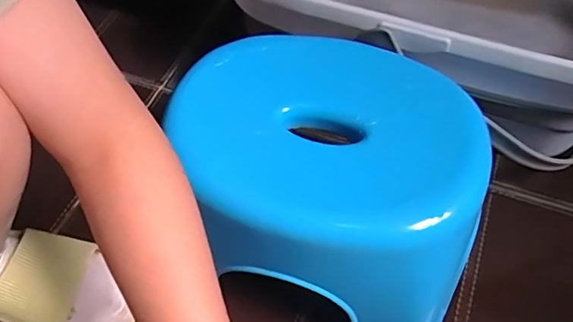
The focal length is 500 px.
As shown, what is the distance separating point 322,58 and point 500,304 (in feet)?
1.267

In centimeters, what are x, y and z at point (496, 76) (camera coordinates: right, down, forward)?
(20.7, -8.4, 51.5)

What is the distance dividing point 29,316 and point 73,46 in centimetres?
33.3

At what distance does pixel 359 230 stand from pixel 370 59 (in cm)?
17.9

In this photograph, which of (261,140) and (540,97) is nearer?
(261,140)

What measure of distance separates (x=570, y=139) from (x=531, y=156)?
0.242 feet

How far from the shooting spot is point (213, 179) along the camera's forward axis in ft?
1.300

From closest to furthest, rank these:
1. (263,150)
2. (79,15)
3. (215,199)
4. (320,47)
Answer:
(79,15) < (215,199) < (263,150) < (320,47)

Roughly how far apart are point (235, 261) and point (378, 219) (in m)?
0.125

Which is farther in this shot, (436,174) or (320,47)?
(320,47)

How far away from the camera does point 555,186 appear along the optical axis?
24.84 inches

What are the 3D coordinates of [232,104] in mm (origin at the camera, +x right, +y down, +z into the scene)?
(-49, -51, 452)

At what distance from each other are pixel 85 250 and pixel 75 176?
25.4 centimetres

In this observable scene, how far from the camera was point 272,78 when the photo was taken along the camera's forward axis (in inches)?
18.28

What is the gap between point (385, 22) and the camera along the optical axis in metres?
0.516

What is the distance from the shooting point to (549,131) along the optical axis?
1.958ft

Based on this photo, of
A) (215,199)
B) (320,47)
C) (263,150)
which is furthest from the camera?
(320,47)

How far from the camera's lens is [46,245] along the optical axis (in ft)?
1.705

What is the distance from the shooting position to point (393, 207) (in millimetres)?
391

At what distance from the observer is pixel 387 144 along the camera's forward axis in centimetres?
42.6

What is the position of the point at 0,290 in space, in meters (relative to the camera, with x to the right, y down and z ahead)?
(-0.286, 0.130, 0.484)

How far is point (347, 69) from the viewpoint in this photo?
470mm
